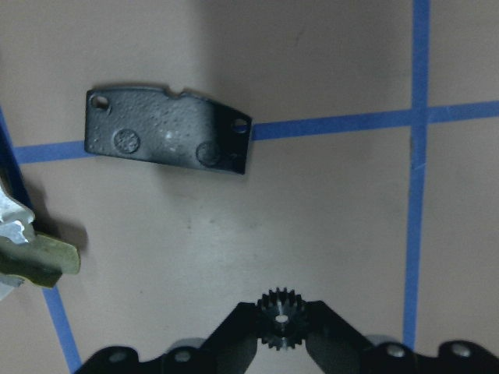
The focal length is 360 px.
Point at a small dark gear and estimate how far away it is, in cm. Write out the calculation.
Position in the image: (281, 323)
Opposite edges: (282, 291), (282, 347)
Apparent size = 347 - 291 = 56 px
Actual size: about 2.2 cm
Distance = focal length * actual size / apparent size = 360 * 2.2 / 56 = 14.1 cm
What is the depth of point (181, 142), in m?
0.200
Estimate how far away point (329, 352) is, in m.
0.115
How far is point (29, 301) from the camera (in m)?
0.233
